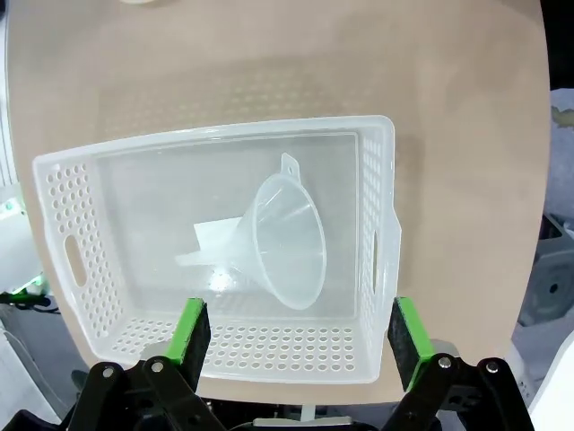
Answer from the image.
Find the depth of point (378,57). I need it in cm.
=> It's about 23.3 cm away.
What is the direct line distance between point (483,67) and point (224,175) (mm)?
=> My estimate is 249 mm.
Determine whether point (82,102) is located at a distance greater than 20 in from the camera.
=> no
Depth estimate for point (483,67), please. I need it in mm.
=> Estimated at 222 mm.
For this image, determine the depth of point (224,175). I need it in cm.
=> Around 28.2 cm.
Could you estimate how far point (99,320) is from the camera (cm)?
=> Maybe 29.2 cm.
